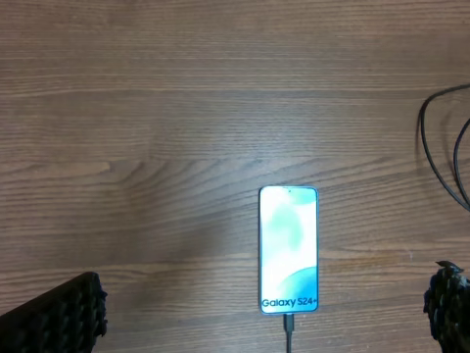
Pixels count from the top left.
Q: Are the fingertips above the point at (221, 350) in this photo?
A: yes
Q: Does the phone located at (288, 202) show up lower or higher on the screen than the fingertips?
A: higher
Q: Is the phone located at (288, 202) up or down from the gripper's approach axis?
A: down
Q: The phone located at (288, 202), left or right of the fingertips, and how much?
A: right by 1.6 in
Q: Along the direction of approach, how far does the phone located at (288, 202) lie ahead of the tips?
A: 11.1 in
